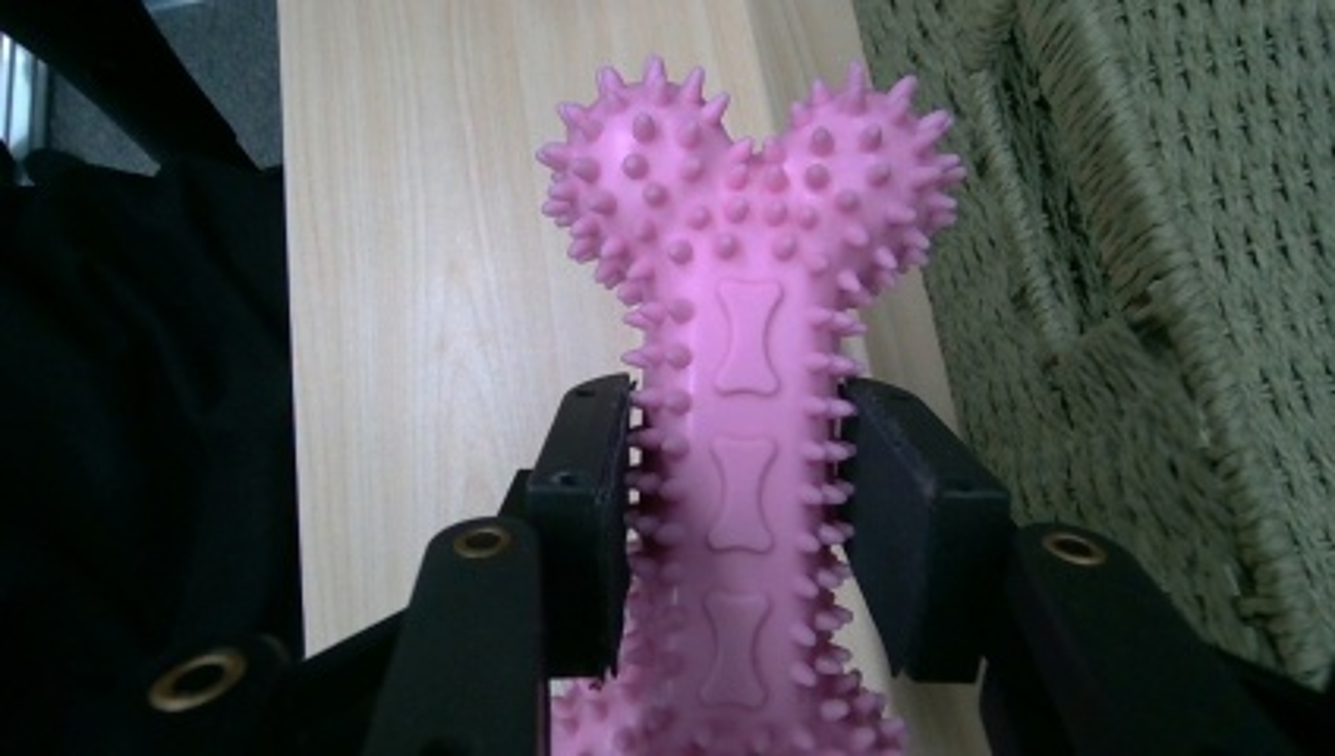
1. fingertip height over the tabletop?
0.135 metres
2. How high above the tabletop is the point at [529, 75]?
0.000 metres
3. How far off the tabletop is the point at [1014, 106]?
0.078 metres
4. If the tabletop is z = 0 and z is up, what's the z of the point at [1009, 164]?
0.072 metres
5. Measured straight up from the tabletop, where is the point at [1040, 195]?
0.078 metres
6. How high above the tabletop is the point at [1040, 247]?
0.075 metres
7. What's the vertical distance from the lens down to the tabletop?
0.246 metres
